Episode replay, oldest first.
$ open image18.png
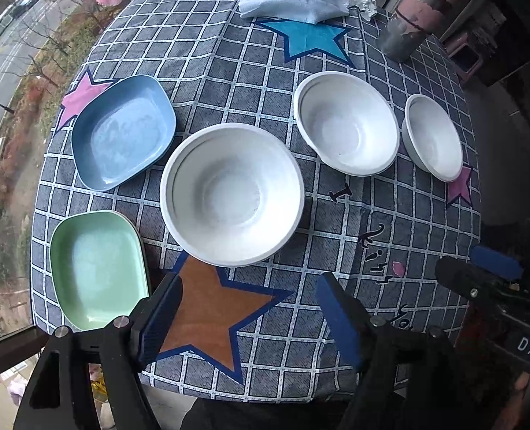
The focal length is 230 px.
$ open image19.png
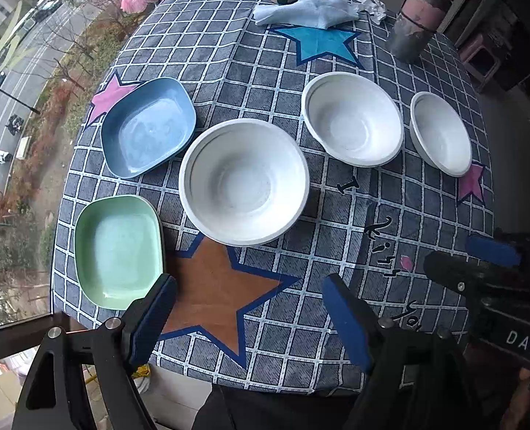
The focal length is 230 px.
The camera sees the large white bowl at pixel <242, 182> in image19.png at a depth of 25.8 centimeters.
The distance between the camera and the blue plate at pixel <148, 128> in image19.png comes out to 26.9 centimeters.
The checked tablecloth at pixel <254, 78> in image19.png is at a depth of 27.8 centimeters.
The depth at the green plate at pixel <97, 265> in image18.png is 20.7 centimeters.
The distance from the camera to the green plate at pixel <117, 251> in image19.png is 24.5 centimeters.
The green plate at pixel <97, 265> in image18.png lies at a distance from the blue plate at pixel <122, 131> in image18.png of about 17.0 centimeters.
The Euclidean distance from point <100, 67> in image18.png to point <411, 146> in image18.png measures 46.8 centimeters.
